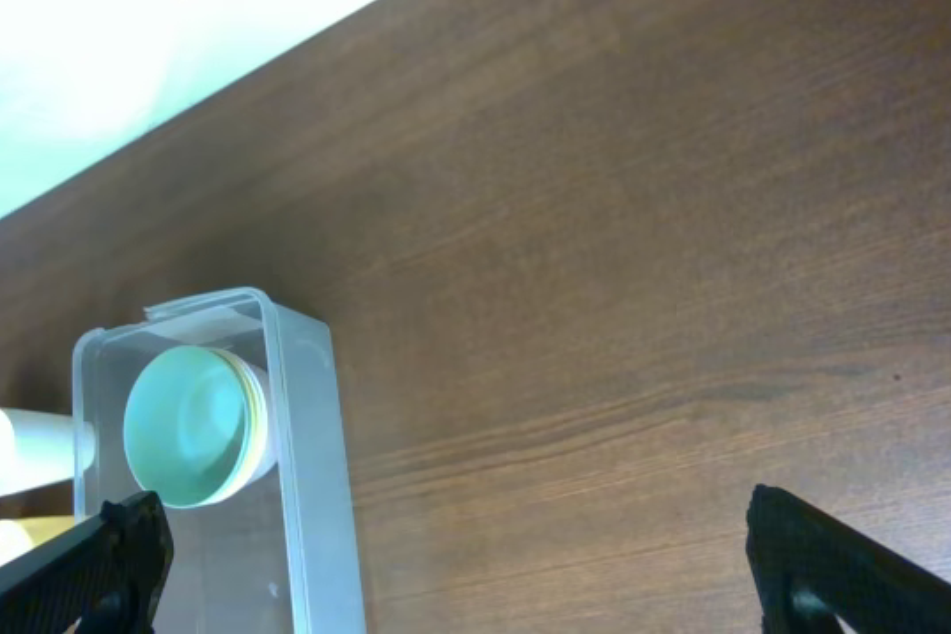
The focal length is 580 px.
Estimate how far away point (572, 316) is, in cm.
40.8
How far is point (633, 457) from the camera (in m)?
0.379
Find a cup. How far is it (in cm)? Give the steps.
Pixel: (15, 441)
Edge pixels: (15, 409), (15, 493)
Size in the image = 493 - 409 = 84 px
Actual size ≈ 7.2 cm
Depth = focal length × actual size / size in the image = 580 × 7.2 / 84 = 49.7 cm
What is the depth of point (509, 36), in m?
0.463
